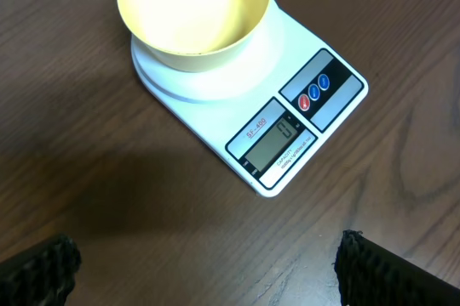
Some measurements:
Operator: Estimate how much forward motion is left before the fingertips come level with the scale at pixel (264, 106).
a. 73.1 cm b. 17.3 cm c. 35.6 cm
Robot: b.
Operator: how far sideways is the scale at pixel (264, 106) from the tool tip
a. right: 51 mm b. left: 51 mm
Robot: a.
